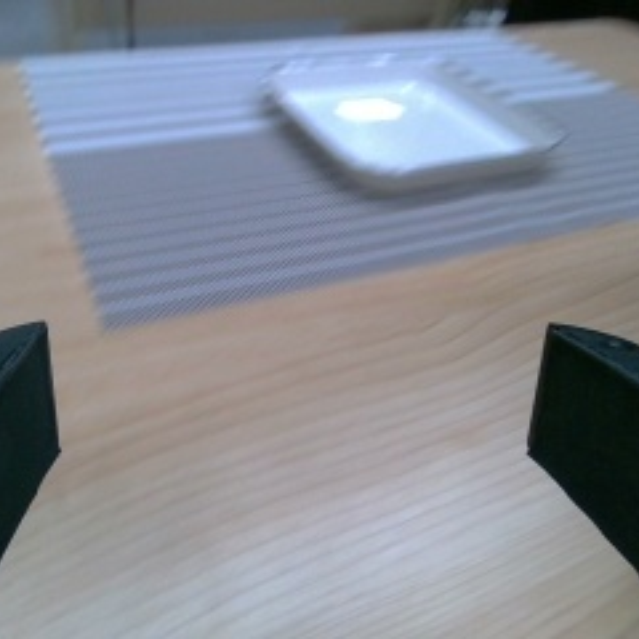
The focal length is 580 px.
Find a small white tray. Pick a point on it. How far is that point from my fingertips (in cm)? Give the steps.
Where the fingertips would meet: at (291, 358), depth ~ 11.4 cm
Small white tray: at (416, 131), depth ~ 37.6 cm
Ahead = object depth - fingertip depth = 37.6 - 11.4 = 26.2 cm
Right of the fingertips ~ 10.4 cm
Down from the fingertips ~ -13.0 cm
Distance = sqrt(ahead**2 + right**2 + down**2) = sqrt(26.2**2 + 10.4**2 + (-13.0)**2) = 31.0 cm
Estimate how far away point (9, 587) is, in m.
0.155
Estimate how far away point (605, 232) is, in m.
0.306
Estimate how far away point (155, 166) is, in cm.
32.1
